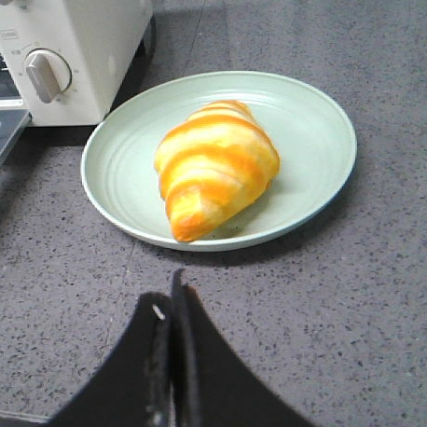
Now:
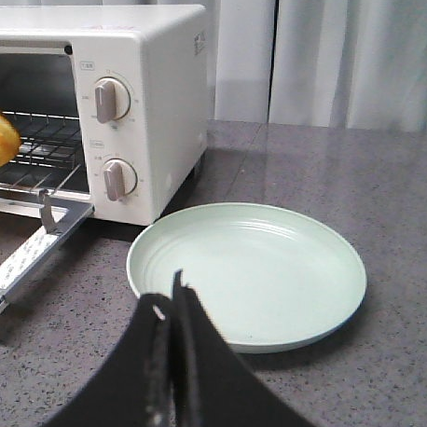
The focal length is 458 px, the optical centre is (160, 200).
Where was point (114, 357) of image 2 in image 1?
on the gripper
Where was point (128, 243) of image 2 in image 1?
[80, 148]
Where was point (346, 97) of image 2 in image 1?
out of view
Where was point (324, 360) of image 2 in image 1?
[317, 240]
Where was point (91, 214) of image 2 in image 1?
[29, 123]
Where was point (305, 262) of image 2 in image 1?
[283, 131]
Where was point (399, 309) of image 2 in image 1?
[393, 166]
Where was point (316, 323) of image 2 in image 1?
[304, 200]
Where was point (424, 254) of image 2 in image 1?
[415, 94]
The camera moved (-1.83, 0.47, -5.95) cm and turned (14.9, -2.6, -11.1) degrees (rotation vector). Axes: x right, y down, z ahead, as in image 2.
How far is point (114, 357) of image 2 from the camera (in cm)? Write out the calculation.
Same point in image 1: it moves with the camera, so can't triangulate
Depth by eye ≈ 8.3 cm
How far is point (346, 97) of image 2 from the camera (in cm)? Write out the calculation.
Same point in image 1: out of view, so can't triangulate
Depth by eye ≈ 72.3 cm
